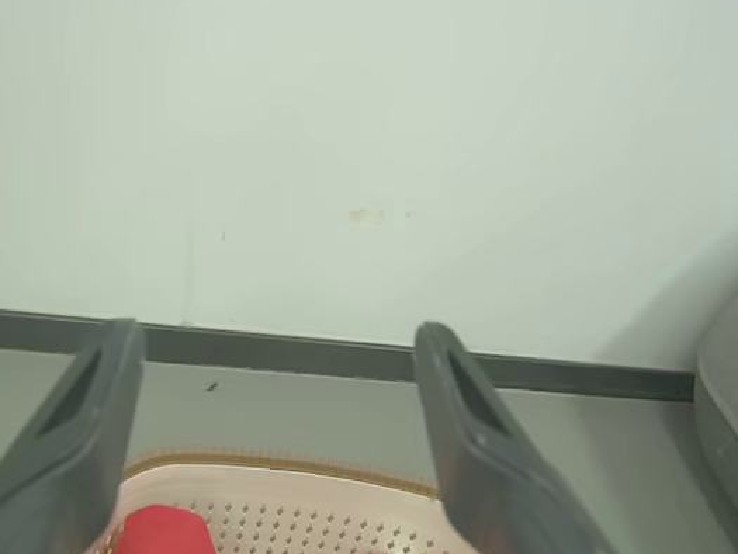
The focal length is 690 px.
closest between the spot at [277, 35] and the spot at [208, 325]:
The spot at [277, 35].
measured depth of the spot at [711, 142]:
64.7 centimeters.
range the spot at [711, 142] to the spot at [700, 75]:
7.0 centimeters.
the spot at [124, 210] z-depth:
59.4 centimeters.
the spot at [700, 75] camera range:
60.5 centimeters.
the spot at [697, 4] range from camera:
56.8 centimeters.
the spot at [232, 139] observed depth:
57.2 centimeters.
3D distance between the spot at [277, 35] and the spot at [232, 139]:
9.3 centimeters.
